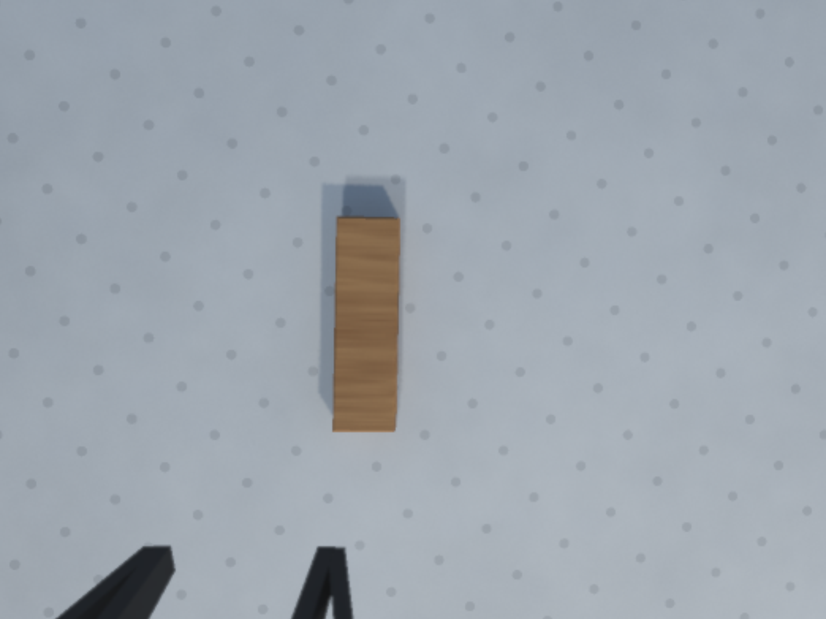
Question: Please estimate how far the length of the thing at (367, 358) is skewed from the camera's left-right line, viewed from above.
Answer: Approx. 89°

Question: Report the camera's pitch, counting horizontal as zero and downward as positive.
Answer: Approx. 85°

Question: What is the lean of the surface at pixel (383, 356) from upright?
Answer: Approx. 90°

